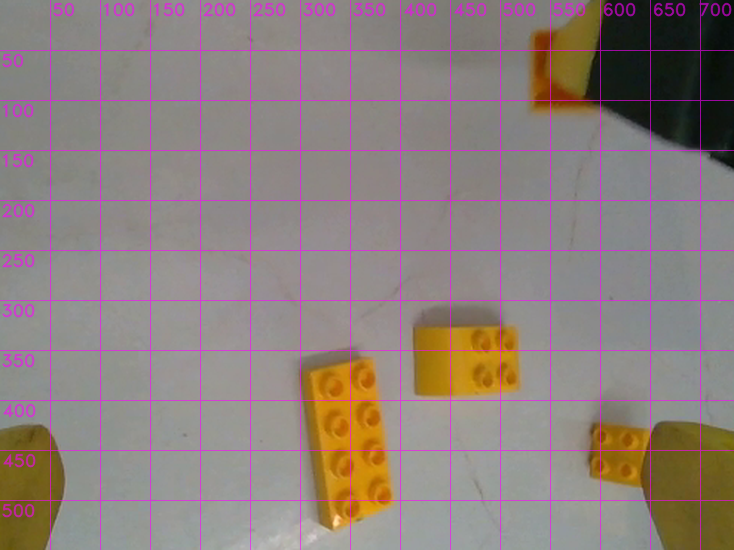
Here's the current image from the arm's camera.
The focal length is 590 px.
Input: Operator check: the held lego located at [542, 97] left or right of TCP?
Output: right
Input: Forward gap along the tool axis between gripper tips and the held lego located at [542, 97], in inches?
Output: 6.6
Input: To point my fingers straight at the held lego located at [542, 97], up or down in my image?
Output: up
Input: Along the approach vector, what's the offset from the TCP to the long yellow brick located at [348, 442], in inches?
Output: 4.3
